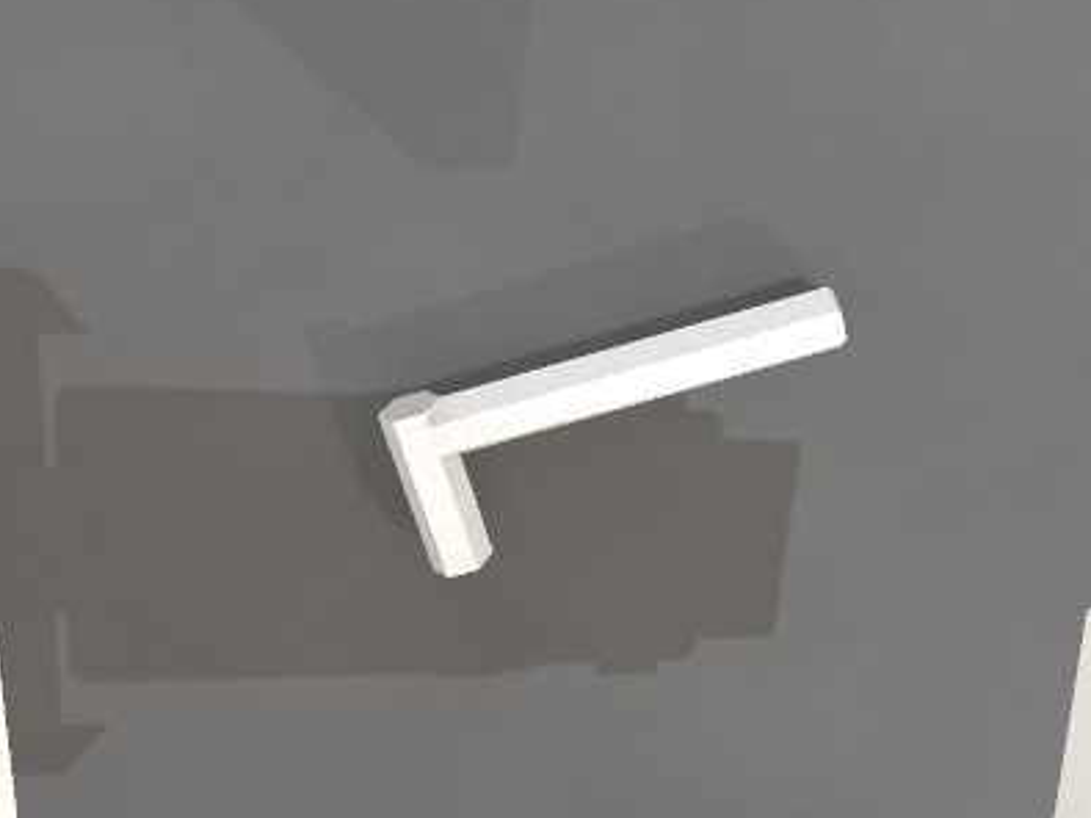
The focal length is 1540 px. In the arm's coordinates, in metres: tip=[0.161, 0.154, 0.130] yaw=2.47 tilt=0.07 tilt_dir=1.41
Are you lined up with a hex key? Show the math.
Hex key: at (573, 396)
Going straight down, the gripper lands at: (522, 530)
Offset right in the image: about 0.005 m
Offset up in the image: about 0.018 m
Image right, in the arm's axes = (cos(yaw), sin(yaw)) = (cos(2.47), sin(2.47)) = (-0.783, 0.622)
Image up, in the arm's axes = (-sin(yaw), cos(yaw)) = (-0.622, -0.783)
Move = offset right * image right + offset up * image up = 0.005 * (-0.783, 0.622) + 0.018 * (-0.622, -0.783) = (-0.015, -0.011) m
Goal = tip + move = (0.161, 0.154) + (-0.015, -0.011) = (0.146, 0.143) m
Distance to move = sqrt((-0.015)^2 + (-0.011)^2) = 0.019 m
Lined up (within 0.02 m)? 0.019 < 0.02, so yes
